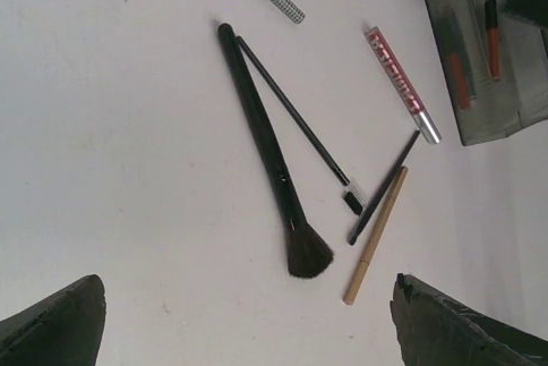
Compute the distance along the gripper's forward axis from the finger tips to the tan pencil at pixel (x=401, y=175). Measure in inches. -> About 9.7 inches, forward only.
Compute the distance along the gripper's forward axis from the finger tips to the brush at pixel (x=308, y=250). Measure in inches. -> About 5.3 inches, forward only.
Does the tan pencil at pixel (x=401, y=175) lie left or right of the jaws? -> I'd say right.
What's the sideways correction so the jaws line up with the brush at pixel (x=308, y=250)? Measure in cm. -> 4.3 centimetres to the right, approximately.
